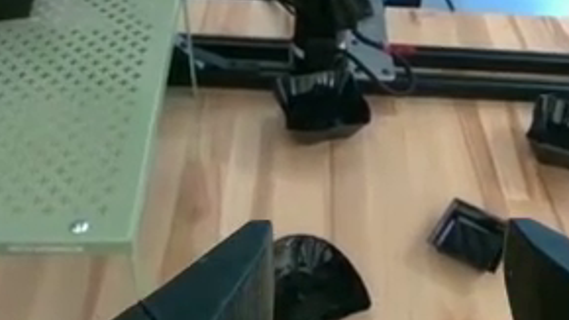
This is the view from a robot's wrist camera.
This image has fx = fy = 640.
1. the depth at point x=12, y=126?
I'd estimate 42.5 cm.
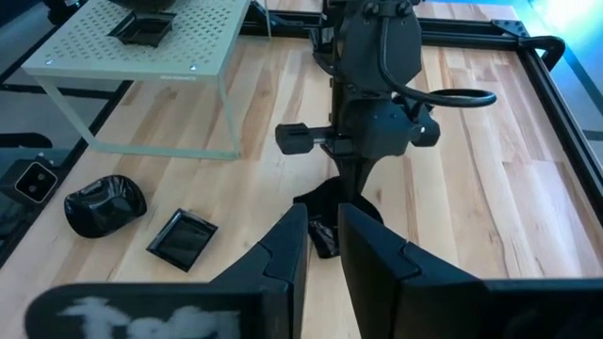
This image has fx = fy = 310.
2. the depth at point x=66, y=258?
I'd estimate 36.7 cm.
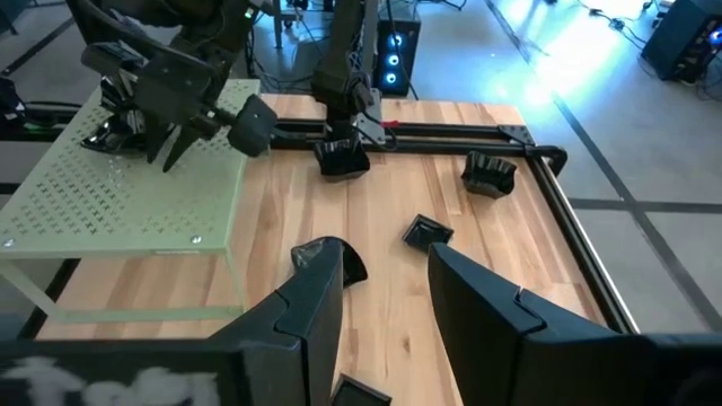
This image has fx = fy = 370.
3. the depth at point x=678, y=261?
I'd estimate 164.7 cm.
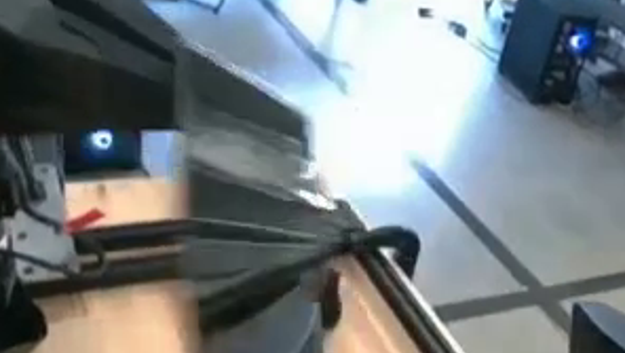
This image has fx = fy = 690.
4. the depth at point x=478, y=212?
I'd estimate 256.0 cm.
